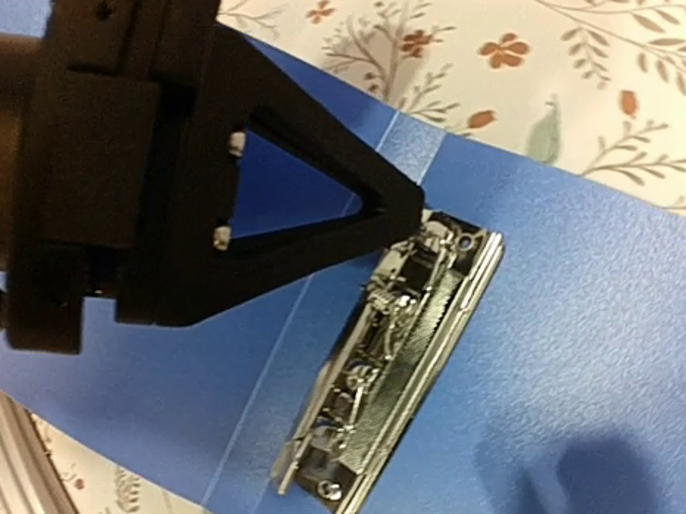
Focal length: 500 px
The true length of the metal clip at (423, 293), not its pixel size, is 9.8 cm.
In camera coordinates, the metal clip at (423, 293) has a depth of 15.2 cm.
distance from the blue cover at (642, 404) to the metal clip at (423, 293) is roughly 7.2 cm
